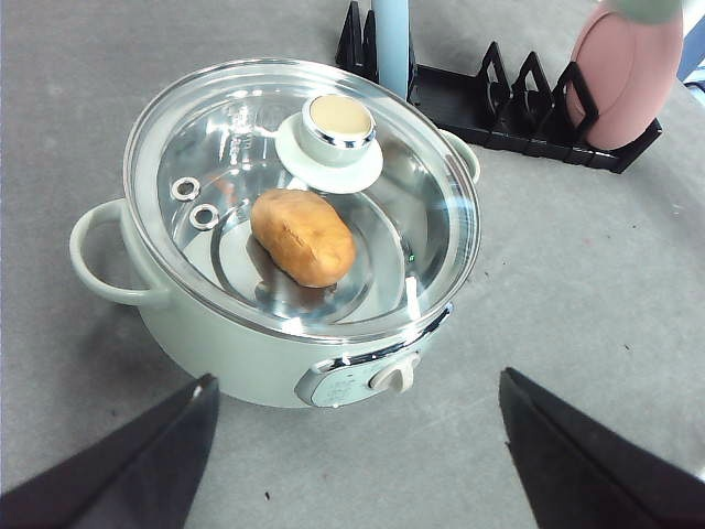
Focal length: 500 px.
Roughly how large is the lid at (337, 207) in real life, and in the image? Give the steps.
Actual size ≈ 24.1 cm
Endpoints: (125, 165), (478, 235)
Size in pixels = √((478 - 125)² + (235 - 165)²) = 360 px
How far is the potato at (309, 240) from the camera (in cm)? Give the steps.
Actual size ≈ 9.1 cm
Endpoints: (262, 194), (344, 275)
Size in pixels = √((344 - 262)² + (275 - 194)²) = 115 px
Distance from the camera = focal length × actual size / size in pixels = 500 × 9.1 / 115 = 39.6 cm
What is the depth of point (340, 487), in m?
0.377
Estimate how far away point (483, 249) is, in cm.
55.2
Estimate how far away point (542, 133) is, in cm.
66.3
